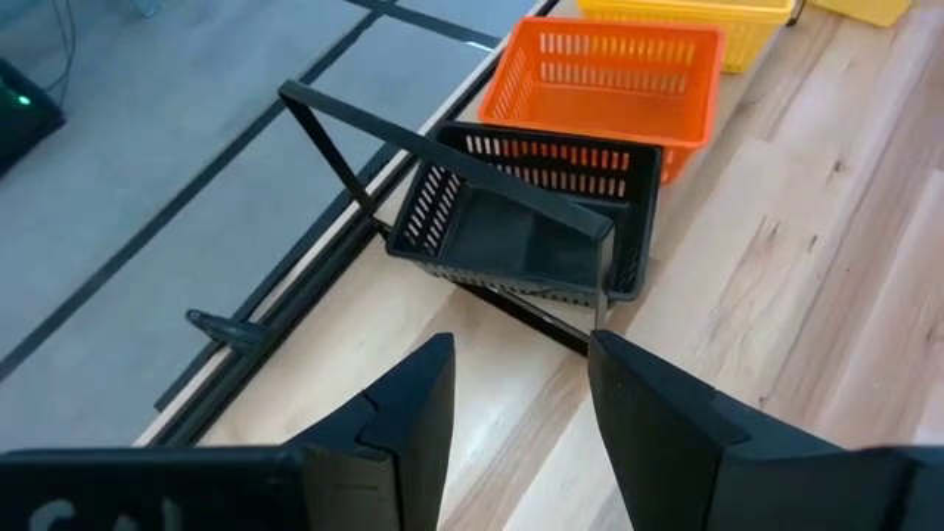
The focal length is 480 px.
Q: Can you tell me if the yellow basket at pixel (748, 37) is right or left of the red-orange basket at pixel (605, 80) in this shot?
A: Right
Q: Is the yellow basket at pixel (748, 37) sitting left or right of the black basket at pixel (483, 242) in the photo?
A: Right
Q: Which vertical direction in the image should the gripper move in to line up with the yellow basket at pixel (748, 37)?
A: Up
Q: Vertically in the image, from the black basket at pixel (483, 242) to the red-orange basket at pixel (605, 80): up or down?
A: Up
